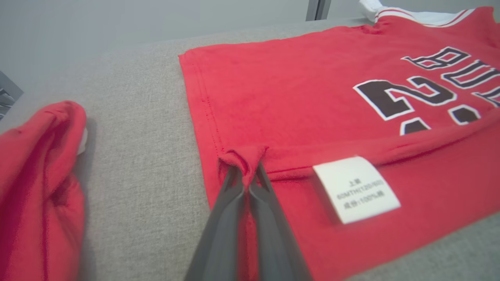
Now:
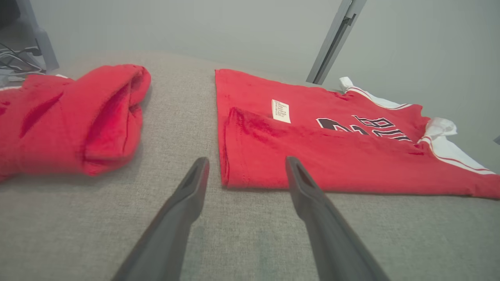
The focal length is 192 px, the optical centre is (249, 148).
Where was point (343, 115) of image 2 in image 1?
[390, 63]
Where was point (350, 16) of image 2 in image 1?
out of view
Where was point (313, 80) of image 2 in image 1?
[315, 14]
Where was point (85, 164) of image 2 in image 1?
out of view
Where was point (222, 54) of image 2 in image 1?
[193, 21]
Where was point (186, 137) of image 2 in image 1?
[157, 210]
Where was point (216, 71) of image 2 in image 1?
[181, 57]
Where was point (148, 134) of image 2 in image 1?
[99, 225]
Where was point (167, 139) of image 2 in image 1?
[129, 224]
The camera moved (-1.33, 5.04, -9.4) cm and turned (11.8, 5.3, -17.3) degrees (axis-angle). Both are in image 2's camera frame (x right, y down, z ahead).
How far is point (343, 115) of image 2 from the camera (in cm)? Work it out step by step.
In image 1: (390, 63)
Lens distortion: small
Corrected for the turn = (390, 63) rotated by (-11.8, -5.3, 17.3) degrees = (370, 148)
Shift in y = 148 - 115 = 33 px
Pixels from centre = 148 - 148 = 0 px
Depth = (focal length * move down - pixels from centre * move ahead) / shift = (192 * 5.04 - 0 * (-9.4)) / 33 = (967.68 - 0) / 33 = 967.68 / 33 = 29.3 cm
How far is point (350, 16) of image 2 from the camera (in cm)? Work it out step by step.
In image 1: out of view, so can't triangulate
Depth ~ 57.7 cm
